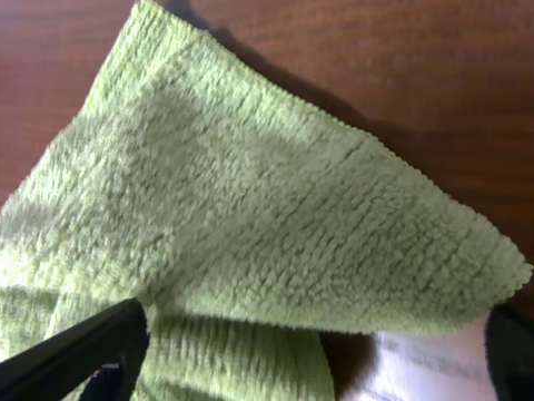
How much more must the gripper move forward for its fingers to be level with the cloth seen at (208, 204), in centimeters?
3.9 centimeters along the approach axis.

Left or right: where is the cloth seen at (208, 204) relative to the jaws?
Going by the photo, left.

